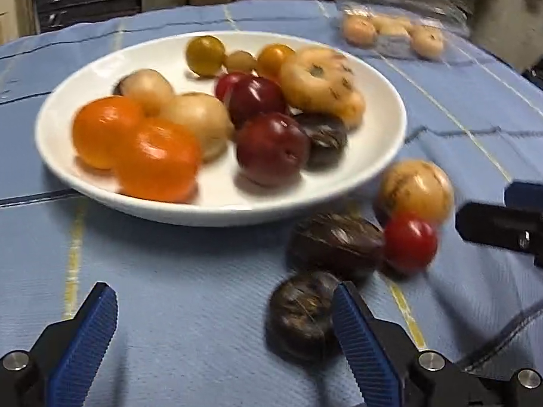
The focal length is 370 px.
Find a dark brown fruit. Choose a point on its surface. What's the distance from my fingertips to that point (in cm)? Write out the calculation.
Where the fingertips would meet: at (225, 287), depth ≈ 13.1 cm
Dark brown fruit: at (341, 245), depth ≈ 14.6 cm
Forward = object depth - fingertip depth = 14.6 - 13.1 = 1.5 cm
Right of the fingertips ≈ 4.8 cm
Down from the fingertips ≈ -1.3 cm
Straight-line distance = sqrt(forward^2 + right^2 + down^2) = sqrt(1.5^2 + 4.8^2 + (-1.3)^2) = 5.2 cm
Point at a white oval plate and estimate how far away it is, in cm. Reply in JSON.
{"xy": [76, 89], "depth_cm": 27.0}
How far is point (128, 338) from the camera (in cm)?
14.9
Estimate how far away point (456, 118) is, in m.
0.286
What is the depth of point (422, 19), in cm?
39.2
